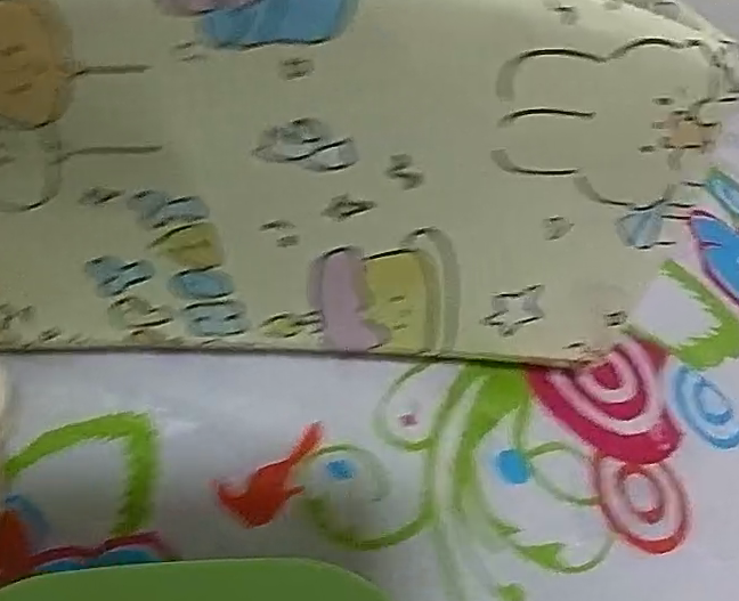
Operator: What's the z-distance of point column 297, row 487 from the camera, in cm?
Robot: 14.0 cm
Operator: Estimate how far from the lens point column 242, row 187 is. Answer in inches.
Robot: 4.9 in
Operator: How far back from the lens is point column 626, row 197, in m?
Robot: 0.141 m
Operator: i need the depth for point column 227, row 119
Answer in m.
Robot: 0.114 m
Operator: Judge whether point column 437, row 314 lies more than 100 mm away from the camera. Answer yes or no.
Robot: yes
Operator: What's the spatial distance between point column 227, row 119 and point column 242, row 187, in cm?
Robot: 1.5 cm
